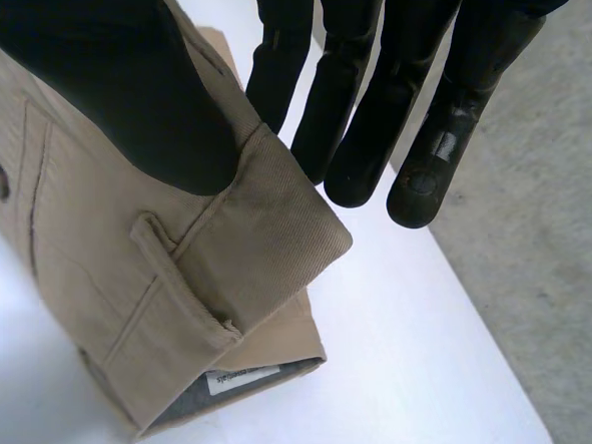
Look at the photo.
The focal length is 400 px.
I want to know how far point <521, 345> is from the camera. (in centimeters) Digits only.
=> 66.2
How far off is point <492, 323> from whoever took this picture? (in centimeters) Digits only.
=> 68.6
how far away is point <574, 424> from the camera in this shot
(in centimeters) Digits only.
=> 63.1
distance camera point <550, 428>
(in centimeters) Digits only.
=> 65.3
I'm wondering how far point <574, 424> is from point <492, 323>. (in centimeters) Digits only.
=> 18.6
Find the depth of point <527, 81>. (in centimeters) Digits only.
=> 60.1
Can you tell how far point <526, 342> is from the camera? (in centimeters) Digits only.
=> 65.7
